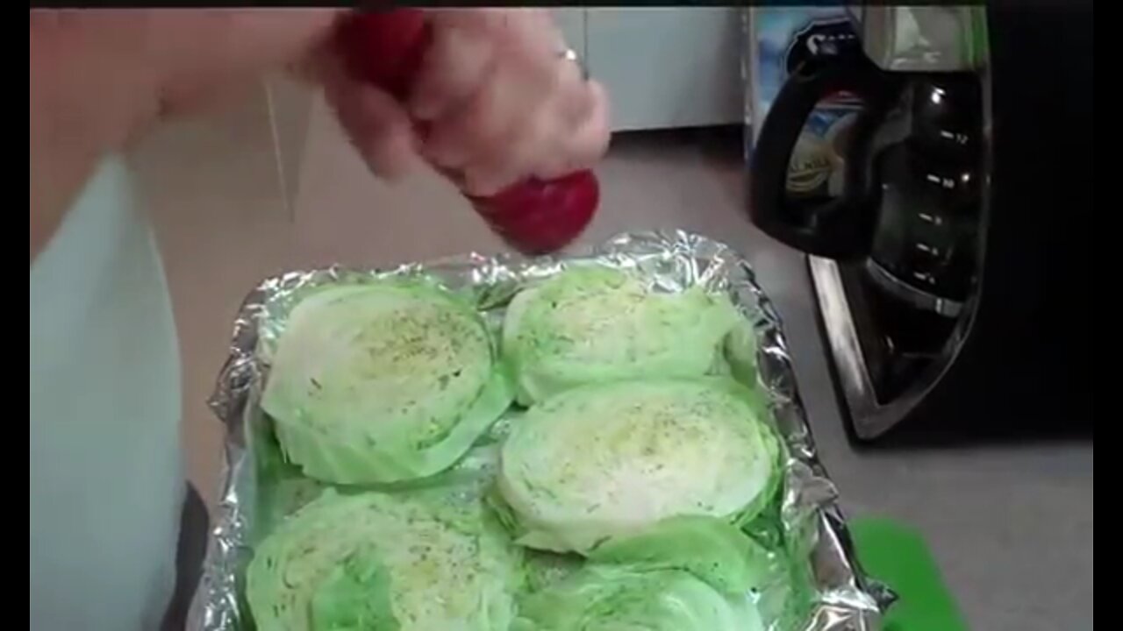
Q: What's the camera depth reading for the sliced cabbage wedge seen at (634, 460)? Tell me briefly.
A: Looks like 117 cm.
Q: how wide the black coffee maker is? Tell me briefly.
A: That'd be about 24 cm.
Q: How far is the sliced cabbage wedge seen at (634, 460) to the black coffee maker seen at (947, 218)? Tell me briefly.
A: Estimated: 23 cm.
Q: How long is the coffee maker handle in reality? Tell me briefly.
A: My estimate is 12 cm.
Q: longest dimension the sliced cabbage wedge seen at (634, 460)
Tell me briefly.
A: I'd guess 15 cm.
